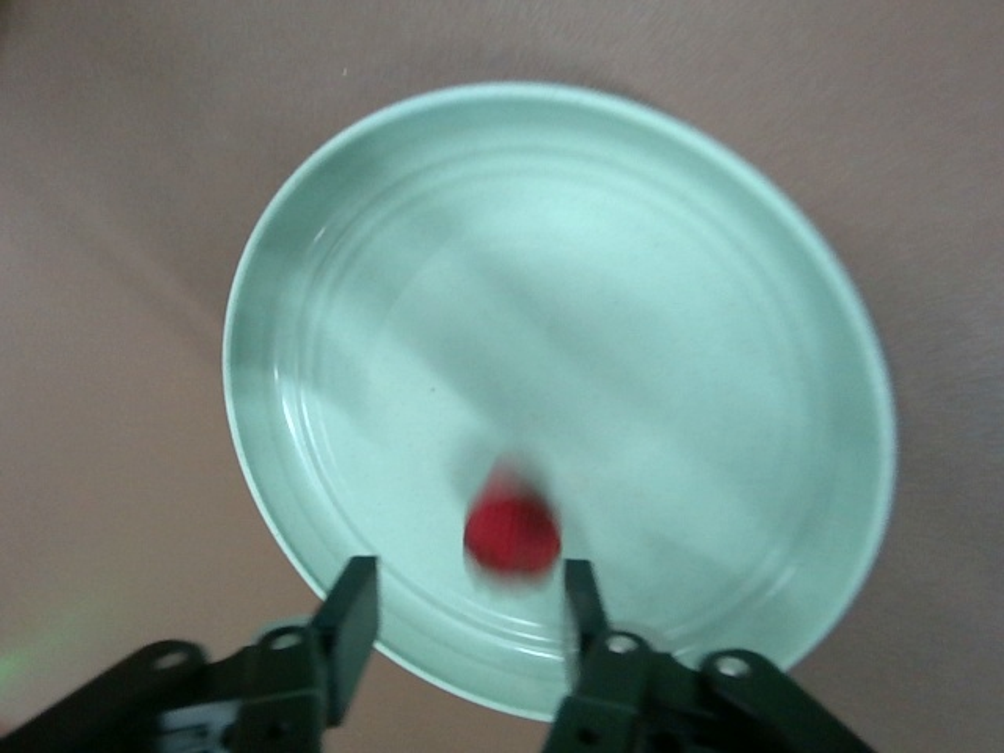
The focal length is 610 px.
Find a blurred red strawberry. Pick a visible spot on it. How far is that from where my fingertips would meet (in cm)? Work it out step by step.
Where the fingertips would meet: at (468, 613), depth ≈ 16.4 cm
Blurred red strawberry: at (513, 532), depth ≈ 19.6 cm
Ahead = object depth − fingertip depth = 19.6 − 16.4 = 3.2 cm
Right of the fingertips ≈ 1.3 cm
Down from the fingertips ≈ -1.4 cm
Total distance = √(ahead² + right² + down²) = √(3.2² + 1.3² + (-1.4)²) = 3.7 cm
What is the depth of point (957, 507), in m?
0.166
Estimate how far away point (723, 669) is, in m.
0.106
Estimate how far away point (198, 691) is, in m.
0.106
